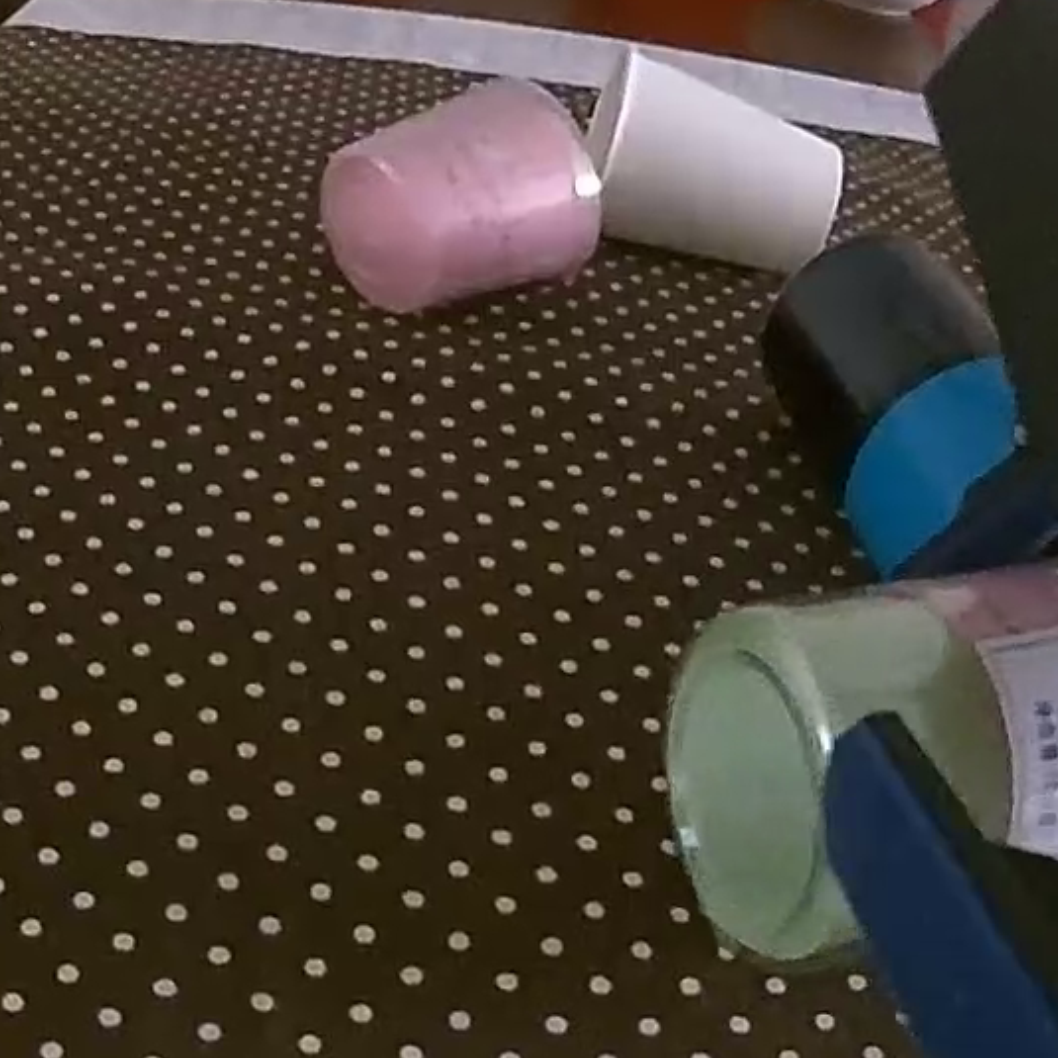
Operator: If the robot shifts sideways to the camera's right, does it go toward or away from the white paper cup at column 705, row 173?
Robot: toward
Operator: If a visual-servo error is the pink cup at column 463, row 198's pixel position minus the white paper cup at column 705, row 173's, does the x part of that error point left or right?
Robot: left
